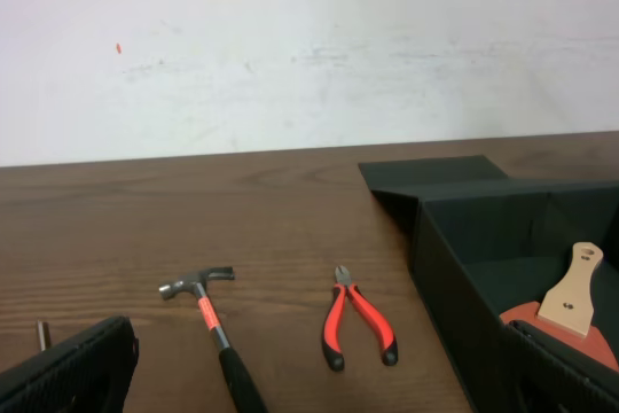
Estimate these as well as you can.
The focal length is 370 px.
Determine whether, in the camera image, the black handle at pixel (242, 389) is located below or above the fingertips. below
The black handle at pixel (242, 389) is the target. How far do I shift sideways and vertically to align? 5.1 centimeters left, then 15.0 centimeters down
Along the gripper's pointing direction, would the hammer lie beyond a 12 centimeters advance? yep
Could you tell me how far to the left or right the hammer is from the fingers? 11.7 centimeters left
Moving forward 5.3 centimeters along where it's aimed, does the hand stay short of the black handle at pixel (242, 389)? yep
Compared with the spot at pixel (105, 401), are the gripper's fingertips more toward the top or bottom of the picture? top
